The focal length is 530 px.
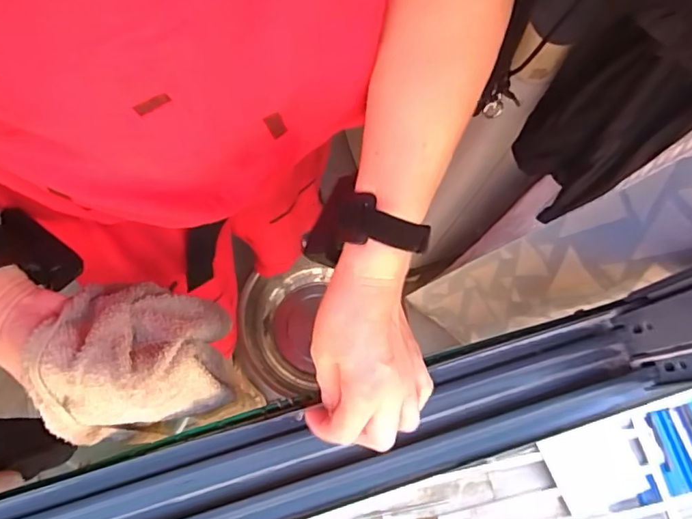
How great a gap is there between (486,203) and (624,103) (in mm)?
409

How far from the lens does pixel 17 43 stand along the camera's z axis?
198 millimetres

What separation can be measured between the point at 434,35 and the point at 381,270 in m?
0.15

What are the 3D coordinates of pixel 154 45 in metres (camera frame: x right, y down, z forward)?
(-0.083, -0.093, 0.223)

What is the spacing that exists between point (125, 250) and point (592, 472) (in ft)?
8.17

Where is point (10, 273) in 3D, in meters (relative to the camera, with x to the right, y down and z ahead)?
(-0.235, 0.010, 0.353)

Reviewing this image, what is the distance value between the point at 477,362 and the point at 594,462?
228.2 centimetres

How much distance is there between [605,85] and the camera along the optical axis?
1.492 feet

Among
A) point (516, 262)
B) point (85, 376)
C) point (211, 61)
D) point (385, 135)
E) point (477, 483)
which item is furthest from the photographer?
point (477, 483)

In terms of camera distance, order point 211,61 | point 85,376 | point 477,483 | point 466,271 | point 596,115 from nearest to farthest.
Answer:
point 211,61, point 85,376, point 596,115, point 466,271, point 477,483

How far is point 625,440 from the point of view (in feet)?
7.98

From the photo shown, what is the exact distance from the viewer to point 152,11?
20.7 cm

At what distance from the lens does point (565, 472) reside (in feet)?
7.92

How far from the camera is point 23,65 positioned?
0.21 metres

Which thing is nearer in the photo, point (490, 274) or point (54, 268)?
point (54, 268)

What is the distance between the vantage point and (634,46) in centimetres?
41.9

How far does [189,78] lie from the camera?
256mm

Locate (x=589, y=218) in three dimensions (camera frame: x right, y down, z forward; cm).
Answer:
(29.7, -5.0, 68.3)

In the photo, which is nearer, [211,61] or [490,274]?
[211,61]

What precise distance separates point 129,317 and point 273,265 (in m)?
0.70

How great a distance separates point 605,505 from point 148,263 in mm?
2483

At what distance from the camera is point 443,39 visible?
32.5 cm

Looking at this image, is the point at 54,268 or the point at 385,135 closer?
the point at 385,135
